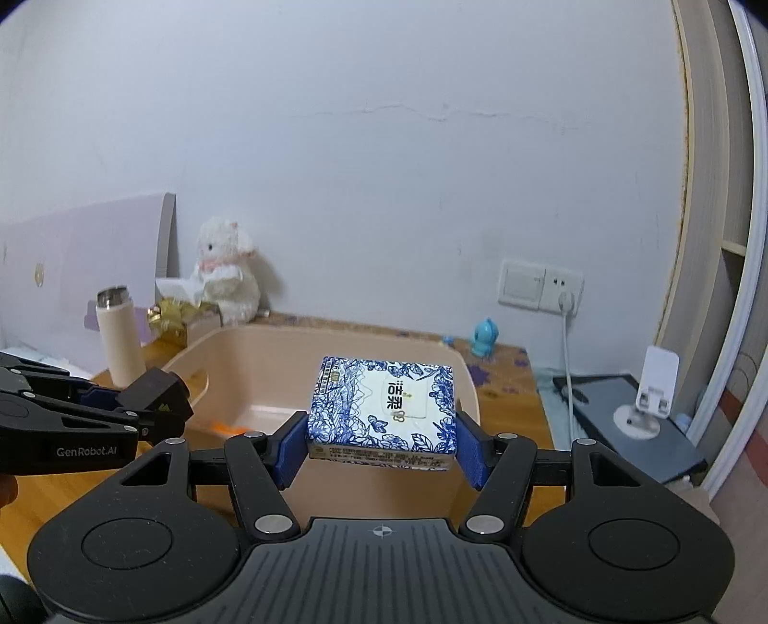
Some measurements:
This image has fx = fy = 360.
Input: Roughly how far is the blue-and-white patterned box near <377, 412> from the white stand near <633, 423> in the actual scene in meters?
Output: about 0.593m
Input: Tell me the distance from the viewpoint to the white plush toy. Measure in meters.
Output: about 0.660m
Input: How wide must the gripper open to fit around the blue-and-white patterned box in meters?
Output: about 0.055m
